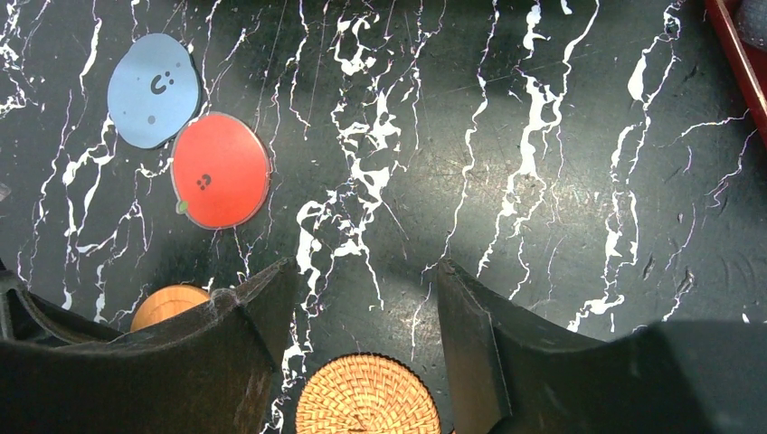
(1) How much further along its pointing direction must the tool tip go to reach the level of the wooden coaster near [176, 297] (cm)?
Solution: 6.5 cm.
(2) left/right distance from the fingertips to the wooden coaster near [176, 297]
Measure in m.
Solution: Left 0.148 m.
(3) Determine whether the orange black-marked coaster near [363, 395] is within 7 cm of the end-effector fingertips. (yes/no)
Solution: No.
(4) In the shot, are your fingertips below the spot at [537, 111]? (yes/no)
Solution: Yes.
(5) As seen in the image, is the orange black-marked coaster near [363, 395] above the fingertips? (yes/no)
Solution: No.
